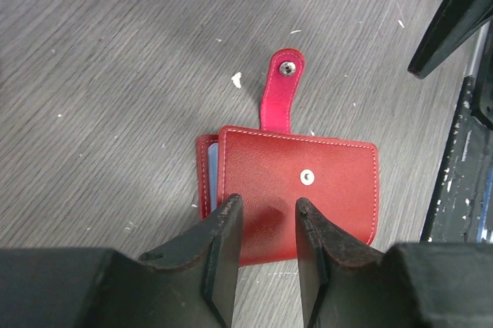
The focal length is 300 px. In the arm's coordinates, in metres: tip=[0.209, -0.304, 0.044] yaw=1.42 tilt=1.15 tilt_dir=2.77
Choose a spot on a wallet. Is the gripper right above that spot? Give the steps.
Wallet: at (279, 167)
Where the gripper would land: (258, 203)
Offset right in the picture ≈ 0.011 m
Offset up in the picture ≈ 0.021 m
Picture right, in the arm's axes = (cos(yaw), sin(yaw)) = (cos(1.42), sin(1.42)) = (0.150, 0.989)
Picture up, in the arm's axes = (-sin(yaw), cos(yaw)) = (-0.989, 0.150)
Move = offset right × picture right + offset up × picture up = 0.011 × (0.150, 0.989) + 0.021 × (-0.989, 0.150) = (-0.019, 0.014) m
New position = tip + move = (0.209, -0.304) + (-0.019, 0.014) = (0.190, -0.290) m
Length of the move = √((-0.019)² + 0.014²) = 0.024 m
Lined up (within 0.02 m)? 0.024 ≥ 0.02, so no
